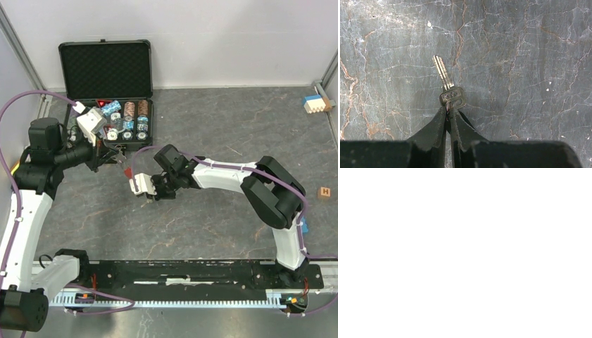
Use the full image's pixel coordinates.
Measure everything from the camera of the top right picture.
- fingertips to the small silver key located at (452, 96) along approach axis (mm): 15
